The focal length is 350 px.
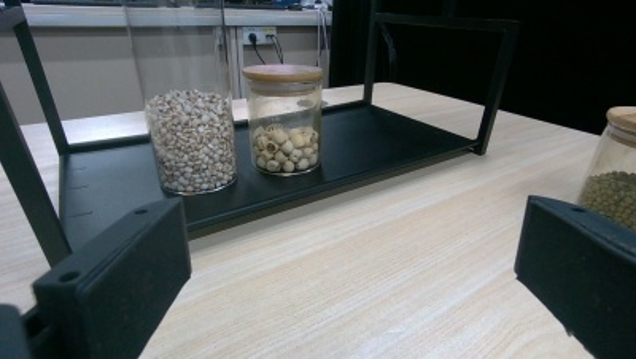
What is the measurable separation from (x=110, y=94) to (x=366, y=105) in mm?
1434

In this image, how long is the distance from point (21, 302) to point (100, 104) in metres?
1.630

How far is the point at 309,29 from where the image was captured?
1.971 metres

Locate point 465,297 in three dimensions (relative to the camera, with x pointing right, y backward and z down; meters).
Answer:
(0.085, -0.195, 0.068)

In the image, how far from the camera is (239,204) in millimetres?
269

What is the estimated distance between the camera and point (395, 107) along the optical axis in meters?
0.617

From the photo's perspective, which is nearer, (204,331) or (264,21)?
(204,331)

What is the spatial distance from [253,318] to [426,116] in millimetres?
471

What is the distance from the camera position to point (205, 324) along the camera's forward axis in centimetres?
17.3

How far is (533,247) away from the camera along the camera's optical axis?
0.085 metres

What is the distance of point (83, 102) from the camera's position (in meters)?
1.497

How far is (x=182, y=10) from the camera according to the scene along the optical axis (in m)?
0.223

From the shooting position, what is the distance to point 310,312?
18.3 centimetres

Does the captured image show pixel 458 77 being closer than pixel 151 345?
No

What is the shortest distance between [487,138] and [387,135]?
0.116 m

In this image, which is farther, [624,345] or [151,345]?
[151,345]

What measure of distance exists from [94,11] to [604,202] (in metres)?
1.713

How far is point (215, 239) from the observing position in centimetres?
24.0

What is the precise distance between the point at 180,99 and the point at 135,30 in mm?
50

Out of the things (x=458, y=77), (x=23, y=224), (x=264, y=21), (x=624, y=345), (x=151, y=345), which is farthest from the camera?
(x=264, y=21)

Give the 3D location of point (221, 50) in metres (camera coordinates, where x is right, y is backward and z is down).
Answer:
(-0.070, -0.253, -0.095)

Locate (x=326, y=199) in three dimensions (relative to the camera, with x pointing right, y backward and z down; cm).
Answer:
(0.8, -29.7, 1.7)

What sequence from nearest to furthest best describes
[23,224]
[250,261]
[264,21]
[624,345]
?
[624,345] → [250,261] → [23,224] → [264,21]
